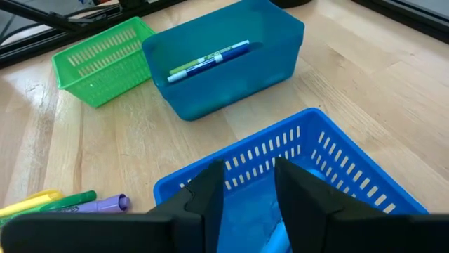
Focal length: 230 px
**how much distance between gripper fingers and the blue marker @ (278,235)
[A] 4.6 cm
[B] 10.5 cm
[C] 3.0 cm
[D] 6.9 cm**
B

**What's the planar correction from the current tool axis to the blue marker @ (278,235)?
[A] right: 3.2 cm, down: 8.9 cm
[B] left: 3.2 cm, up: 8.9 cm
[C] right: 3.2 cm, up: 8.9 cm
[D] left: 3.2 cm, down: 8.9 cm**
A

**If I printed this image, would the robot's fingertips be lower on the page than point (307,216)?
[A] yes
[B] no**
B

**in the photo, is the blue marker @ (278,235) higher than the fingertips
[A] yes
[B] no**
B

